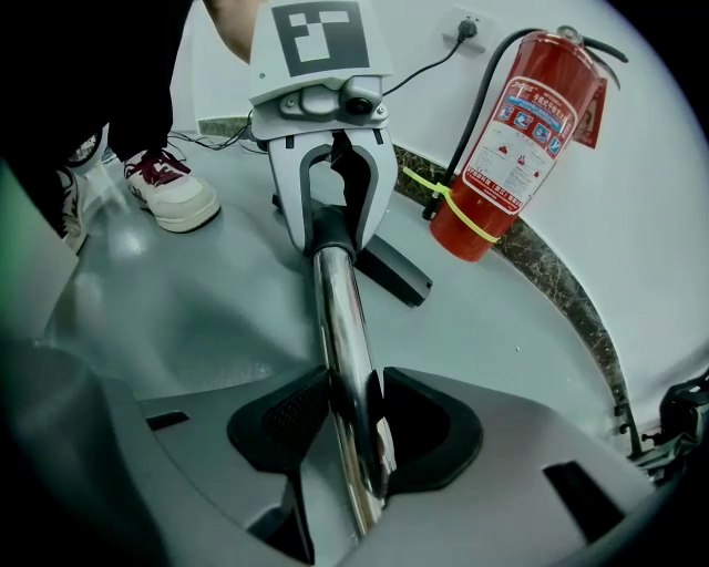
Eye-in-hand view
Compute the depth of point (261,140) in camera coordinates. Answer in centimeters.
9.6cm.
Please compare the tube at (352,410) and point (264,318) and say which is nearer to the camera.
The tube at (352,410).
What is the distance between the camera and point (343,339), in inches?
4.0in.
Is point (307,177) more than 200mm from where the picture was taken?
Nope.
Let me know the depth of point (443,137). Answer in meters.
0.265m.
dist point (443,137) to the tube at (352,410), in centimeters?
46.7cm.
